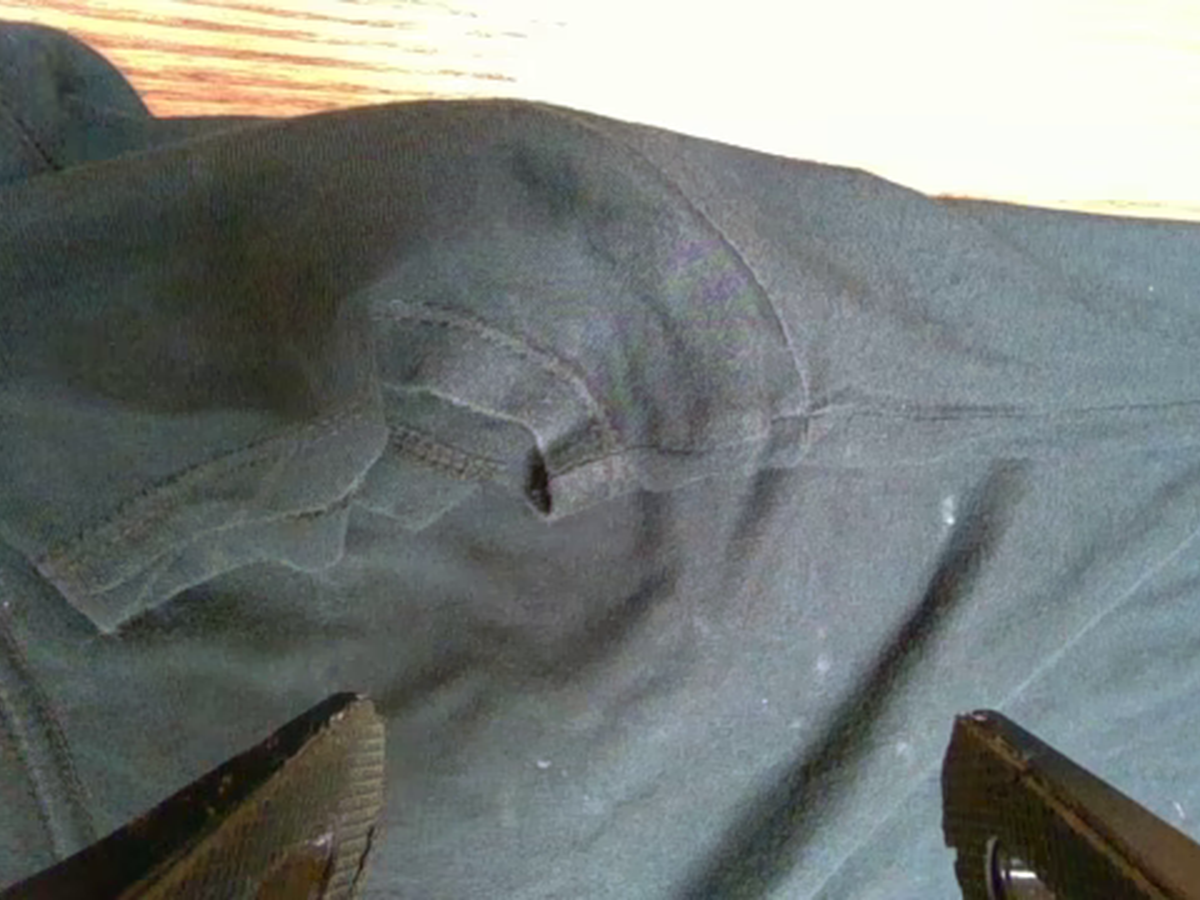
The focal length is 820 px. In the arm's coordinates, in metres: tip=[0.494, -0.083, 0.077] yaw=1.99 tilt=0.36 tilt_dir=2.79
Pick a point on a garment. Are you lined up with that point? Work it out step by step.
Garment: pixel (581, 428)
Spot straight below the gripper: (567, 534)
Offset right in the picture ≈ 0.003 m
Offset up in the picture ≈ 0.023 m
Picture right, in the arm's axes = (cos(yaw), sin(yaw)) = (cos(1.99), sin(1.99)) = (-0.407, 0.913)
Picture up, in the arm's axes = (-sin(yaw), cos(yaw)) = (-0.913, -0.407)
Move = offset right × picture right + offset up × picture up = 0.003 × (-0.407, 0.913) + 0.023 × (-0.913, -0.407) = (-0.022, -0.007) m
New position = tip + move = (0.494, -0.083) + (-0.022, -0.007) = (0.472, -0.090) m
Length of the move = √((-0.022)² + (-0.007)²) = 0.023 m
Lined up (within 0.02 m)? 0.023 ≥ 0.02, so no
